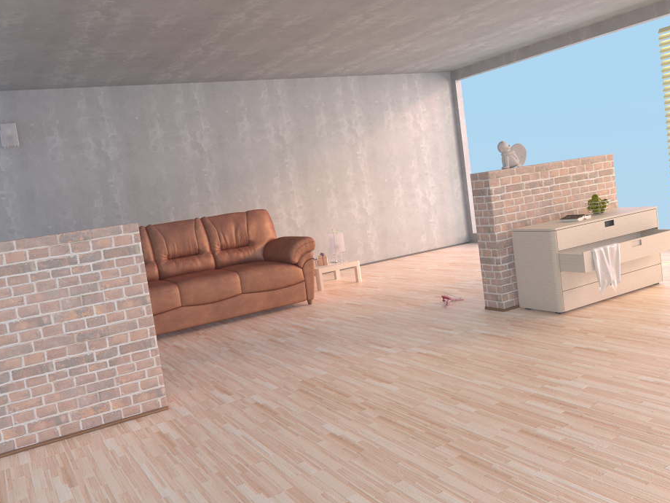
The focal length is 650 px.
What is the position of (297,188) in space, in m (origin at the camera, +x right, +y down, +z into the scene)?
(-0.47, -0.79, 8.05)

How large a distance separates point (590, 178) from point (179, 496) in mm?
4171

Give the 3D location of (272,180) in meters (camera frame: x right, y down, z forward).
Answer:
(-0.76, -0.87, 7.88)

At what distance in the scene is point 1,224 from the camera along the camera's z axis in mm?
6457

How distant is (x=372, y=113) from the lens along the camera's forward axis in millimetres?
8557

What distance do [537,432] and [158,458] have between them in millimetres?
1675

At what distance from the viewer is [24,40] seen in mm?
4763

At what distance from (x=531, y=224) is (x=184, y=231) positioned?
3292mm

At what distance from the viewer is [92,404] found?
3446 millimetres

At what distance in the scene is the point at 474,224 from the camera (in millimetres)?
9354

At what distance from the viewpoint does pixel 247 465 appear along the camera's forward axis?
2.74 m

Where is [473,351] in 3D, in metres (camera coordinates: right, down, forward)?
(0.84, 0.61, 3.94)

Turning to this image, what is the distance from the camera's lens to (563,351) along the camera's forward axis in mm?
3714

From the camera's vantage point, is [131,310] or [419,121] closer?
[131,310]

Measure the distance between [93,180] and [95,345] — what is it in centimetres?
387

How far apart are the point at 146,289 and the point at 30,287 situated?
58 cm

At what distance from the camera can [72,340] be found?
3.39 metres

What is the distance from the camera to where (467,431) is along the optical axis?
2783mm

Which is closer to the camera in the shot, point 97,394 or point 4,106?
point 97,394

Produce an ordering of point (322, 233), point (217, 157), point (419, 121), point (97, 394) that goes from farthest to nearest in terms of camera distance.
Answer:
point (419, 121) > point (322, 233) > point (217, 157) > point (97, 394)

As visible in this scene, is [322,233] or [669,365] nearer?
[669,365]

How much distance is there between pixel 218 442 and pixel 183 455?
17cm

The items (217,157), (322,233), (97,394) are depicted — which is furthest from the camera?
(322,233)
